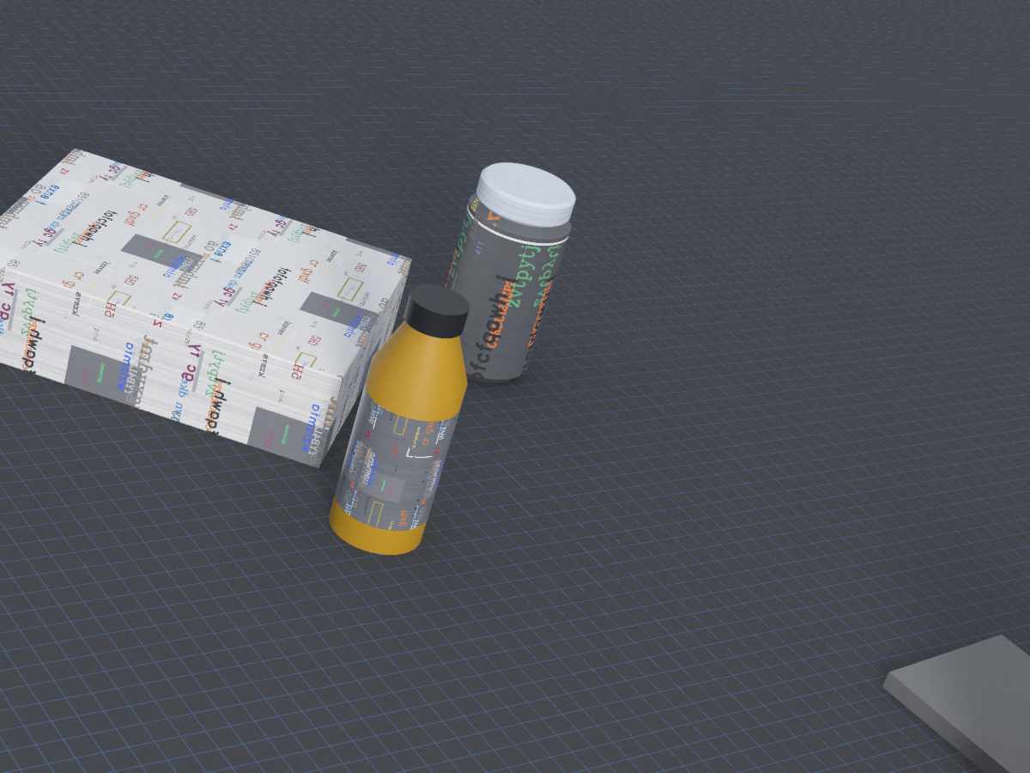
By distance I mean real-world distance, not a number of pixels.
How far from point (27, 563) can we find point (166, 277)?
8.53 inches

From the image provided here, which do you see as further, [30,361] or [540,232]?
[540,232]

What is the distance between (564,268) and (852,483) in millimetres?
271

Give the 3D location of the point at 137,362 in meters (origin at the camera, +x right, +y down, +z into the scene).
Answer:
(-0.199, -0.012, 1.118)

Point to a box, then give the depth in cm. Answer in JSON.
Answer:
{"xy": [192, 305], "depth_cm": 112.6}

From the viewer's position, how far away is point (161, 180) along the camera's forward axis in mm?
1250

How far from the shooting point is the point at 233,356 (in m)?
1.106

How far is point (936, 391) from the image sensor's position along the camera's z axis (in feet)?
4.678

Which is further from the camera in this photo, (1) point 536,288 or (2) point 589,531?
(1) point 536,288

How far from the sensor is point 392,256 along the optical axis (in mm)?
1246

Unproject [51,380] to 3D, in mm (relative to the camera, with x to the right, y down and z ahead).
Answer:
(-248, -3, 1132)

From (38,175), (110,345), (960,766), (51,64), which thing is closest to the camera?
(960,766)

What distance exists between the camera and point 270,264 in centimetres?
119.4

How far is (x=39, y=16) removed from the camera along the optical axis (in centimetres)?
157.4

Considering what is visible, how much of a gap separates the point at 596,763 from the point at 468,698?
6.7cm

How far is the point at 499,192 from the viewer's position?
1208mm

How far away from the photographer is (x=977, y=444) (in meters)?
1.371

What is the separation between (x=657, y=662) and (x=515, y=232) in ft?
0.928
